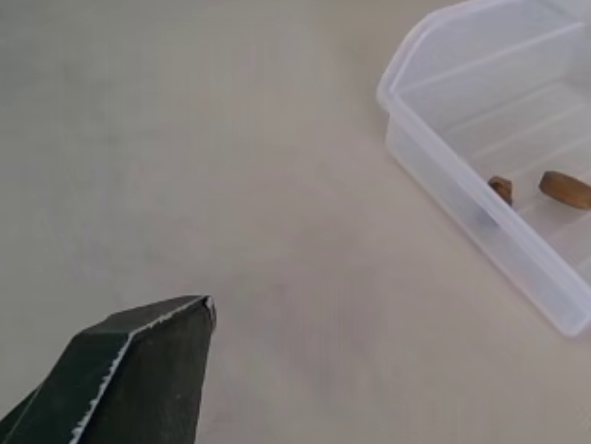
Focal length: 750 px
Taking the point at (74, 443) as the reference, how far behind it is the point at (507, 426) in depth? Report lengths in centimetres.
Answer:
It's 13.3 cm deeper.
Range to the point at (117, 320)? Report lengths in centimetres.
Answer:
9.0 cm.
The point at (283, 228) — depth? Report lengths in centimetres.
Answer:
Roughly 23.8 cm.
